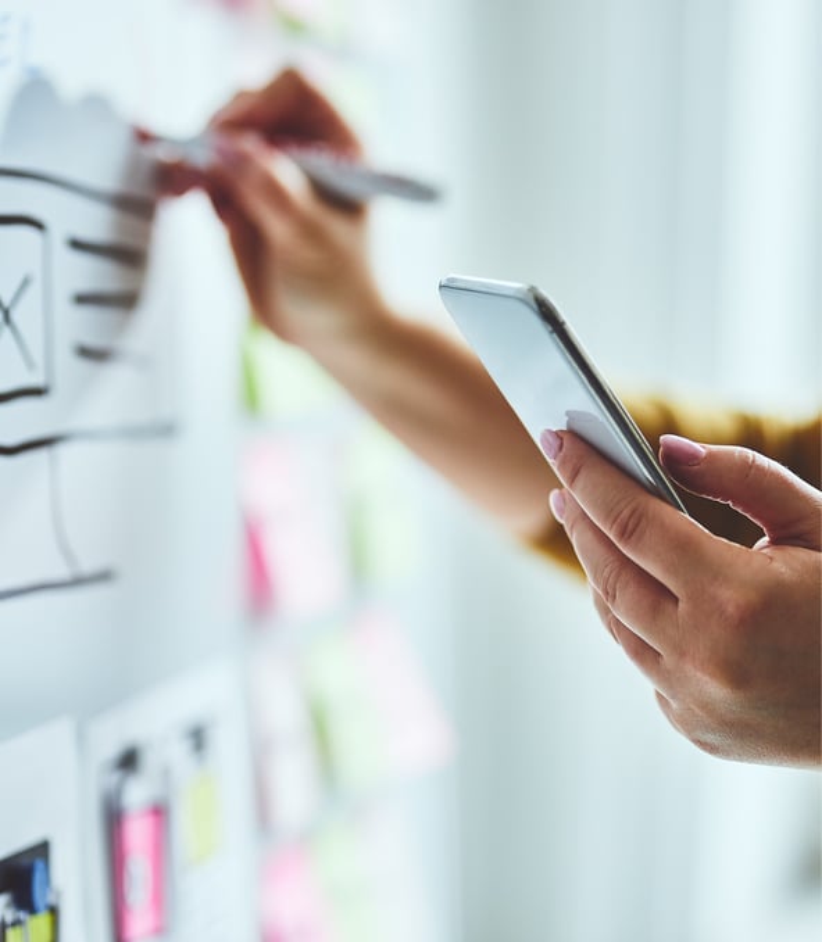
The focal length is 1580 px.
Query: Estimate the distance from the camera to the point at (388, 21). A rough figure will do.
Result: 78 centimeters
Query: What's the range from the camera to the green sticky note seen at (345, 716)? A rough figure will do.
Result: 73 centimeters
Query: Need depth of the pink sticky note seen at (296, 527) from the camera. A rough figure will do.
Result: 73 centimeters
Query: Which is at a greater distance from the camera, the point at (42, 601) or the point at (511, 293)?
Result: the point at (42, 601)
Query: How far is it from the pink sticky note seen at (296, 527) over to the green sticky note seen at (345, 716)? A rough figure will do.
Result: 9 centimeters
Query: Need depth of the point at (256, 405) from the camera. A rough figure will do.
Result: 70 centimeters
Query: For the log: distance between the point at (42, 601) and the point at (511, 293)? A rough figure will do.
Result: 17 centimeters
